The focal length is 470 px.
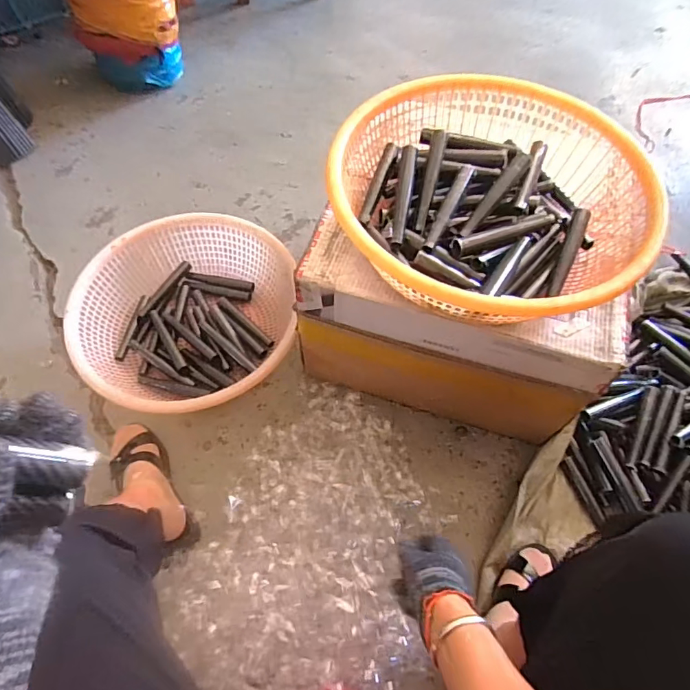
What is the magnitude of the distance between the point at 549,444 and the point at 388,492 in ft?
0.919

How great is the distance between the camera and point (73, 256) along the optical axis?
1.014 metres

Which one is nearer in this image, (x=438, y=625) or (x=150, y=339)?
(x=438, y=625)

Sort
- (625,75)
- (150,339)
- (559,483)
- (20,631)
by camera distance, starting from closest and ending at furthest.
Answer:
(20,631) → (559,483) → (150,339) → (625,75)

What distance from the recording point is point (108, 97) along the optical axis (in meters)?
1.253

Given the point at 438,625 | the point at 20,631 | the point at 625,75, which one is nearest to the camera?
the point at 20,631

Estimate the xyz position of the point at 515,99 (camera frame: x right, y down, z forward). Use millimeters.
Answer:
(247, -356, 677)

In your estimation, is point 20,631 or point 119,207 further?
point 119,207

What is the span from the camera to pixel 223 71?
133.4 centimetres

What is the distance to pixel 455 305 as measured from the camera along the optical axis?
53.9cm

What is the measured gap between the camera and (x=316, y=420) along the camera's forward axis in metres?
0.830

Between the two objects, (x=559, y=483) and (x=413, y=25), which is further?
(x=413, y=25)

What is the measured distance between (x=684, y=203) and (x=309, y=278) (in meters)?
0.983

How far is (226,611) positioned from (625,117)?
1.475 metres

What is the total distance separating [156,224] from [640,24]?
156.3 cm

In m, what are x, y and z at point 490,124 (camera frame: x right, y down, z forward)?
(0.221, -0.336, 0.710)

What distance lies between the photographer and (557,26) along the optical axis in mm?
1413

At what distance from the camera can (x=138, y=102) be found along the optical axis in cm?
125.1

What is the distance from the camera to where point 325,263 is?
25.89 inches

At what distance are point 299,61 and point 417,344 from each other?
3.611 ft

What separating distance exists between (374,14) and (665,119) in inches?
36.46

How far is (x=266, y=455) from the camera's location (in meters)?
0.804

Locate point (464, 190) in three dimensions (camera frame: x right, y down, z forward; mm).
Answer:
(160, -208, 628)
